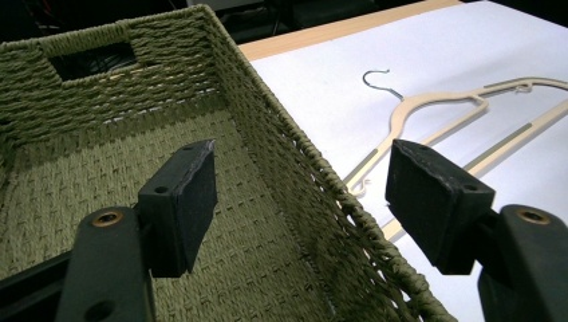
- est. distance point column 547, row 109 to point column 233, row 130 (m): 0.408
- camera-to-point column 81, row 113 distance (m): 0.347
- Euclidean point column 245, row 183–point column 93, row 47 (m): 0.217
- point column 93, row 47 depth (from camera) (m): 0.307
